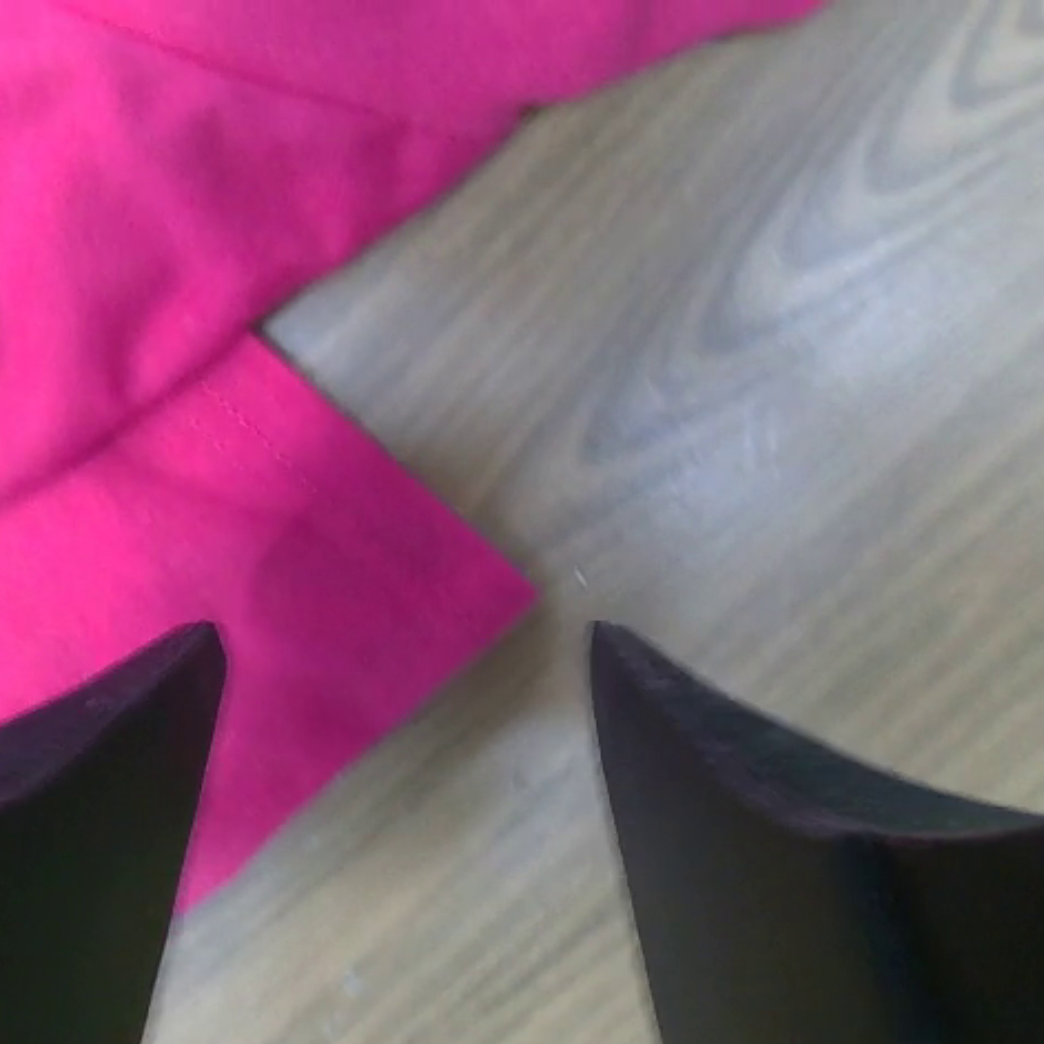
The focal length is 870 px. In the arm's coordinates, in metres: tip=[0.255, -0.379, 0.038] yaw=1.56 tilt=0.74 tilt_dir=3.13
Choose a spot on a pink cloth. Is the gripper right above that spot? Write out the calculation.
Pink cloth: pixel (16, 220)
Where the gripper would land: (408, 611)
Offset right in the picture: about -0.068 m
Offset up in the picture: about 0.072 m
Picture right, in the arm's axes = (cos(yaw), sin(yaw)) = (cos(1.56), sin(1.56)) = (0.011, 1.000)
Picture up, in the arm's axes = (-sin(yaw), cos(yaw)) = (-1.000, 0.011)
Move = offset right * picture right + offset up * picture up = -0.068 * (0.011, 1.000) + 0.072 * (-1.000, 0.011) = (-0.073, -0.067) m
Goal = tip + move = (0.255, -0.379) + (-0.073, -0.067) = (0.182, -0.446) m
Length of the move = sqrt((-0.073)^2 + (-0.067)^2) = 0.099 m
Lined up (within 0.02 m)? 0.099 >= 0.02, so no
